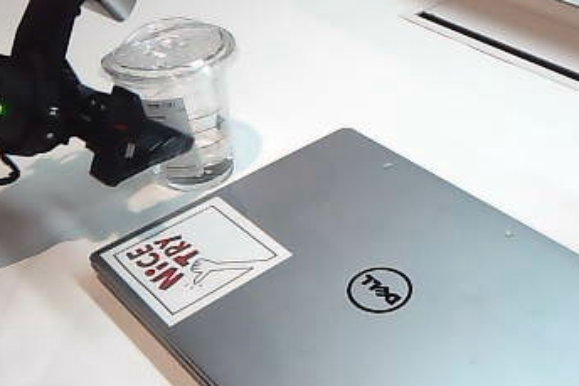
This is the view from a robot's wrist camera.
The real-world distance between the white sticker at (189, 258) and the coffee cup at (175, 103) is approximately 11.5cm.
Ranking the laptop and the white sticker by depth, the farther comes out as the white sticker.
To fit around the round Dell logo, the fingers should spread 3.9cm.
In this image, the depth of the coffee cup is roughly 53.8cm.
